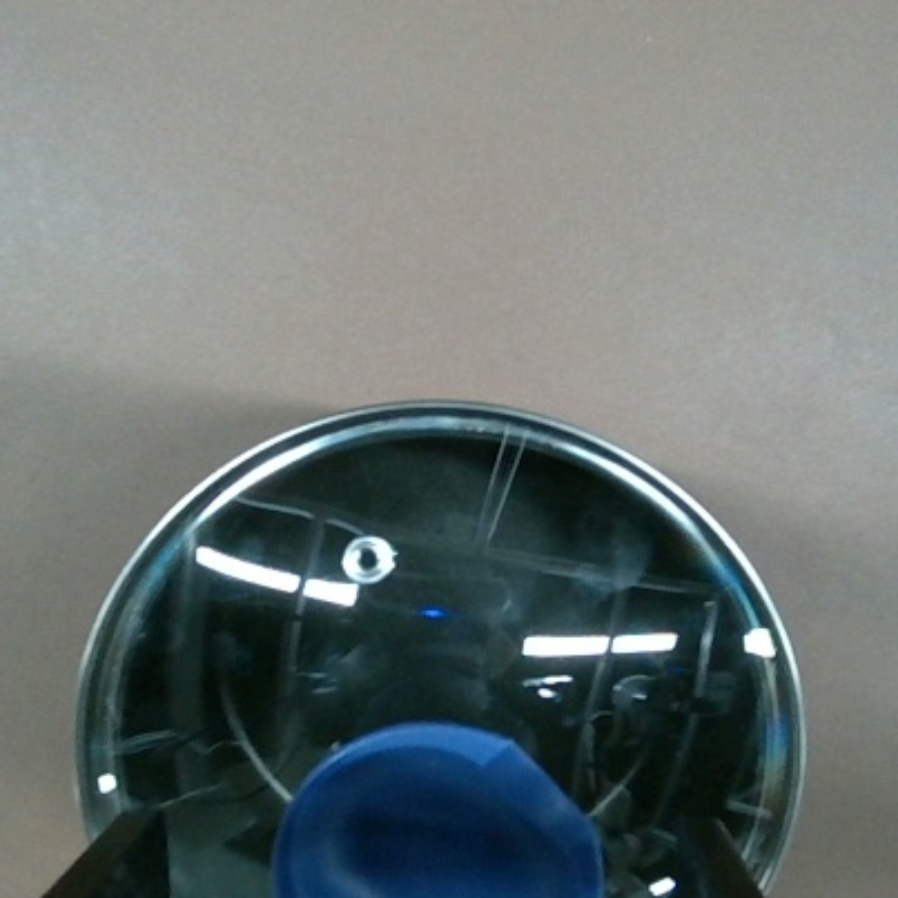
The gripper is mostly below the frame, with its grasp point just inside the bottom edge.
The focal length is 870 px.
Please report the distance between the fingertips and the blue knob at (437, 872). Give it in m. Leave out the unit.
0.007
